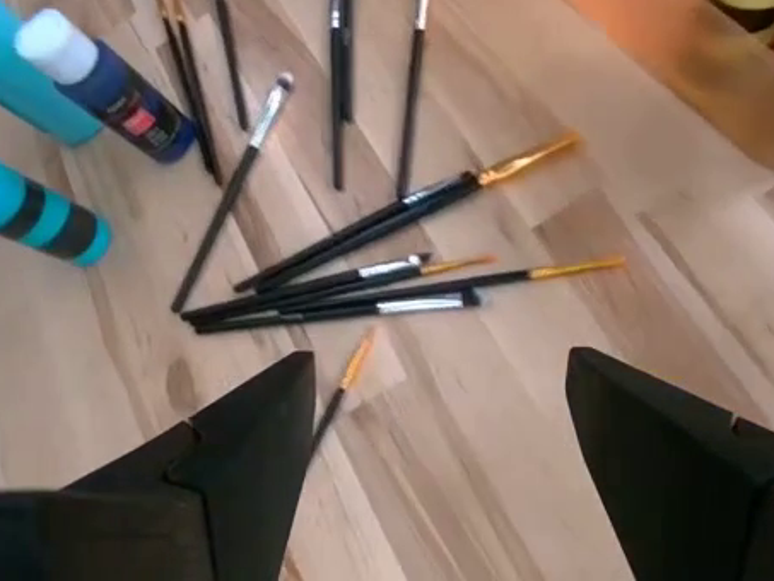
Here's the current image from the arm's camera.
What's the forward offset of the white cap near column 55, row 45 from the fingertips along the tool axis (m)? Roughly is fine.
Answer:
~0.18 m
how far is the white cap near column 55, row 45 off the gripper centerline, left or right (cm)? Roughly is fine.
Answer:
17 cm left
